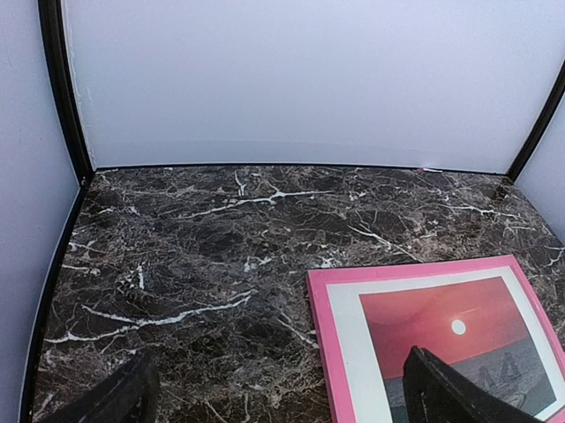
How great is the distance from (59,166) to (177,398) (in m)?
0.444

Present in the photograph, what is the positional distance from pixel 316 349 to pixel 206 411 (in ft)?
0.490

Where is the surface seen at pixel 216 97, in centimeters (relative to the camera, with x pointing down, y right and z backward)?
(-20.6, -10.4, -50.9)

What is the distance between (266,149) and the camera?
0.602 metres

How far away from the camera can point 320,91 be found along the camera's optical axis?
0.532m

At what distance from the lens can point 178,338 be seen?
327mm

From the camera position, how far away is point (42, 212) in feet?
1.283

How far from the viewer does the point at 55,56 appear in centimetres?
36.6

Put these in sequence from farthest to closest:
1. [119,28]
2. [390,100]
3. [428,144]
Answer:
[428,144] > [390,100] > [119,28]

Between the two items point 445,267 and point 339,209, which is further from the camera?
point 339,209

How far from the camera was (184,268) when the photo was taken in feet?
1.311

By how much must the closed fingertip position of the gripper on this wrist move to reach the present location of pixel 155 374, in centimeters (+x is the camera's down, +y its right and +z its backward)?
(0.5, -4.6, -0.1)

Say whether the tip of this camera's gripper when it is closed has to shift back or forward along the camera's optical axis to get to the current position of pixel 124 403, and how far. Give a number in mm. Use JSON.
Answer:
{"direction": "back", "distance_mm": 24}

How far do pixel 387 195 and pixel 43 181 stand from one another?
2.071 ft

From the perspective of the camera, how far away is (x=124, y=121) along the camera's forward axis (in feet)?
1.650

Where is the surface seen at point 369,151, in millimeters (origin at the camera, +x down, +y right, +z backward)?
(-138, 211, -646)

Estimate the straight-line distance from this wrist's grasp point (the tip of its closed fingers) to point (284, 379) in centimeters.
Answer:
25.4

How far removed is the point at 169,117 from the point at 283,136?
8.81 inches

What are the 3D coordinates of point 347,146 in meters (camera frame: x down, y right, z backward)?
(-0.142, 0.156, -0.629)

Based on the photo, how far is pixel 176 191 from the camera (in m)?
0.508

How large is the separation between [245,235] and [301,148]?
0.249 meters

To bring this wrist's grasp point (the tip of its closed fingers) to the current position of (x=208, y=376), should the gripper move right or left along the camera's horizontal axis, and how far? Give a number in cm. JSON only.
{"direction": "left", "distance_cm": 7.6}

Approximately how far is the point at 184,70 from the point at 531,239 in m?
0.837

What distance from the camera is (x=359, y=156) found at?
0.651m

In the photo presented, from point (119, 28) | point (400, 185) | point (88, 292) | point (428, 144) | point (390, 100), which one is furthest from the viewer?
point (428, 144)

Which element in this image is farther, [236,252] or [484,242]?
[484,242]
